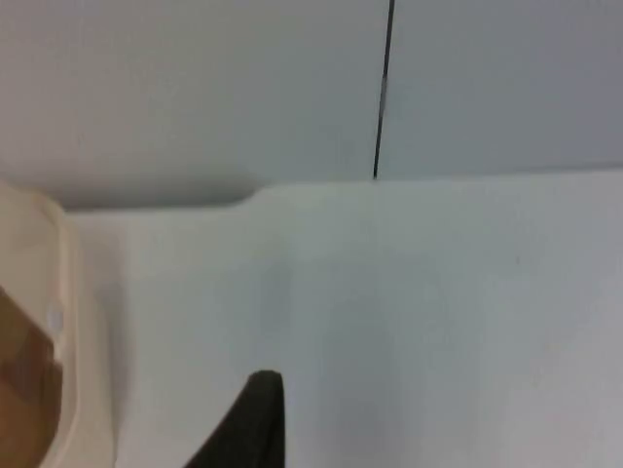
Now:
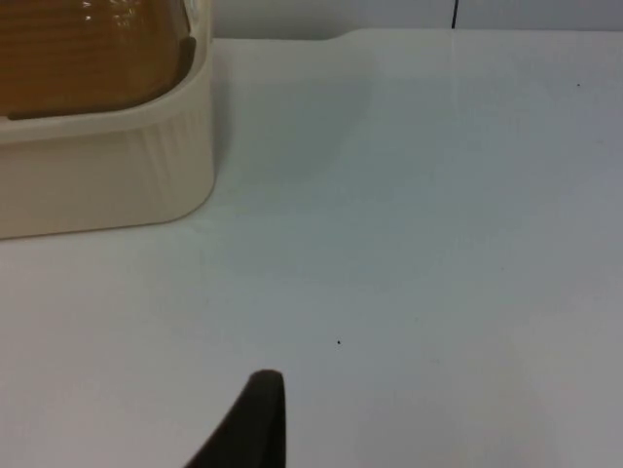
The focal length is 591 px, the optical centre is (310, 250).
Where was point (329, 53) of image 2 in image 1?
[244, 226]
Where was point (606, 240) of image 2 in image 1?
out of view
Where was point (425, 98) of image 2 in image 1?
[357, 296]
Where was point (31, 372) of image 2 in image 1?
out of view
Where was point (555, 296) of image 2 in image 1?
out of view
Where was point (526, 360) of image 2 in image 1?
out of view
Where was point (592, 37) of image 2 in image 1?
[533, 176]
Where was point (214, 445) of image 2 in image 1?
on the gripper
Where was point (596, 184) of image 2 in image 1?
[551, 424]
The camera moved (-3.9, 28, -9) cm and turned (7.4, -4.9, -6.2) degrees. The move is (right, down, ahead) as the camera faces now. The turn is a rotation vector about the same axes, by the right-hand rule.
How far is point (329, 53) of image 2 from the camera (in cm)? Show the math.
Same point in image 1: (244, 226)
Lens distortion: small
Corrected for the turn = (244, 226) rotated by (-7.4, 4.9, 6.2) degrees = (294, 298)
Disparity in y = 298 - 53 = 245 px
Pixels from centre = 298 - 250 = 48 px
Depth = (focal length * move down - pixels from centre * move ahead) / disparity = (591 * 28 - 48 * (-9)) / 245 = (16548 - (-432)) / 245 = 16980 / 245 = 69.3 cm
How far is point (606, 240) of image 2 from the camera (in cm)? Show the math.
Same point in image 1: out of view, so can't triangulate
Estimated depth: about 48.6 cm
